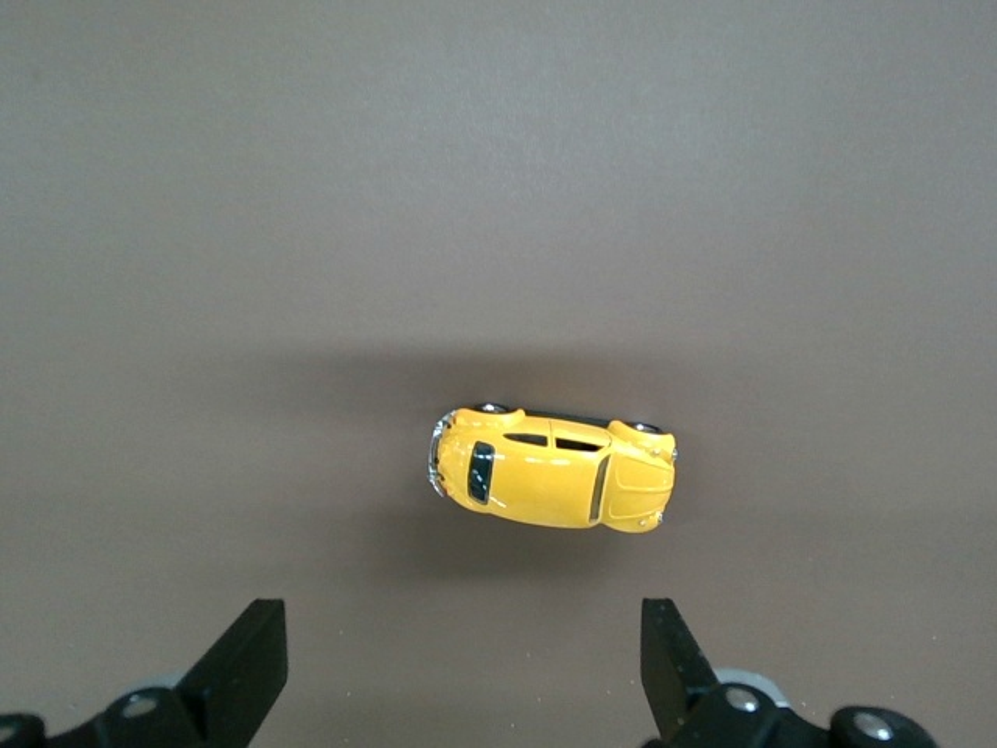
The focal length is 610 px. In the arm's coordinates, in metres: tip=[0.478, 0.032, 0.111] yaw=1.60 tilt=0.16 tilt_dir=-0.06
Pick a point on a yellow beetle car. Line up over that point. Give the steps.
Yellow beetle car: at (524, 466)
Where the gripper would land: (481, 478)
Error right in the image ≈ 0.018 m
Error up in the image ≈ 0.005 m
Image right, in the arm's axes = (cos(yaw), sin(yaw)) = (cos(1.60), sin(1.60)) = (-0.029, 1.000)
Image up, in the arm's axes = (-sin(yaw), cos(yaw)) = (-1.000, -0.029)
Move = error right × image right + error up × image up = 0.018 × (-0.029, 1.000) + 0.005 × (-1.000, -0.029) = (-0.006, 0.018) m
Target = tip + move = (0.478, 0.032) + (-0.006, 0.018) = (0.472, 0.050) m
Length of the move = √((-0.006)² + 0.018²) = 0.019 m
Lined up to begin with (within 0.02 m)? 0.019 < 0.02, so yes
